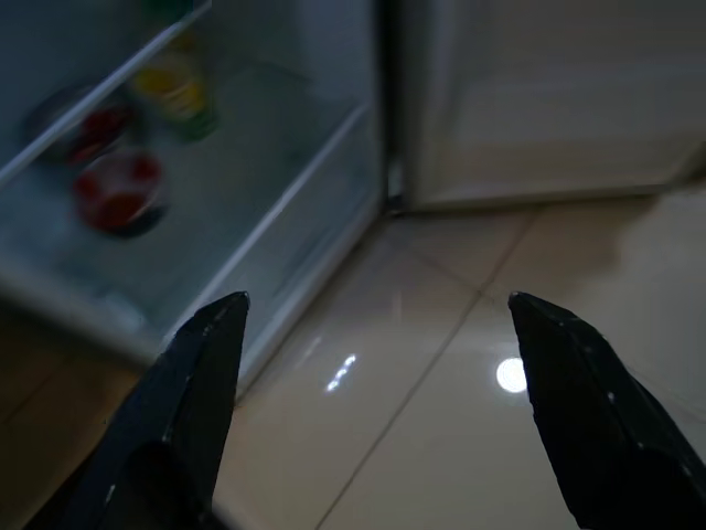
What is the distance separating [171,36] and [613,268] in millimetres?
846

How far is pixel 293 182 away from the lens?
24.90 inches

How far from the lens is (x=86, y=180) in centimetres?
61.8

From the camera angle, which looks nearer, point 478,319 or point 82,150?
point 82,150

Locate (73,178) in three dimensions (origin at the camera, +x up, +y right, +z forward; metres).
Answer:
(0.120, -0.403, 0.629)

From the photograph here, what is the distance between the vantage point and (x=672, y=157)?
794mm

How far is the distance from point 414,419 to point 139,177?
594 millimetres

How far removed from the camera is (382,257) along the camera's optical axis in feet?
3.056

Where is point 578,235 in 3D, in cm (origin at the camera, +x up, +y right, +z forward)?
(5.5, 44.9, 90.7)

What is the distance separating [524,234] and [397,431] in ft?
1.529

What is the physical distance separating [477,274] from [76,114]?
70.9 centimetres

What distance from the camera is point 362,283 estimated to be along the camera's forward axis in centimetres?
91.2

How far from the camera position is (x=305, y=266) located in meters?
0.808

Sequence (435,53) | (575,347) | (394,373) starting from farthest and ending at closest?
1. (394,373)
2. (435,53)
3. (575,347)

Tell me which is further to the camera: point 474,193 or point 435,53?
point 474,193

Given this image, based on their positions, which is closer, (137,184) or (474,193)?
(137,184)

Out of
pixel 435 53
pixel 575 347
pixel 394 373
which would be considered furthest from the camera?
pixel 394 373

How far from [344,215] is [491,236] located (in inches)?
12.26

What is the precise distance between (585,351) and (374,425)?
768 millimetres

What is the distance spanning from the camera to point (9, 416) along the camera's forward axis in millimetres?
890

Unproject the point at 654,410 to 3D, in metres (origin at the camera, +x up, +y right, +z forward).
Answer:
(-0.023, 0.046, 0.069)

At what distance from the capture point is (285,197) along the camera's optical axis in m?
0.618

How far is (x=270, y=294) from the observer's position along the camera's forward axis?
2.504 feet
